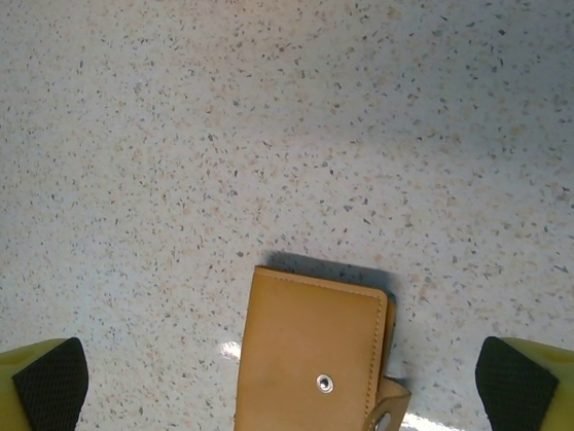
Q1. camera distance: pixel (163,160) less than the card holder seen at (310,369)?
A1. no

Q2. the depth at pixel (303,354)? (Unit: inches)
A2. 8.2

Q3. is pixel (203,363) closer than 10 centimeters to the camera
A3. no

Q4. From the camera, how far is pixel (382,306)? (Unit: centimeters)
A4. 19.3

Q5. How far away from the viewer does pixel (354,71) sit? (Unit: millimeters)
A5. 210

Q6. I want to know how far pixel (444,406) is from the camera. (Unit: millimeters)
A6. 194

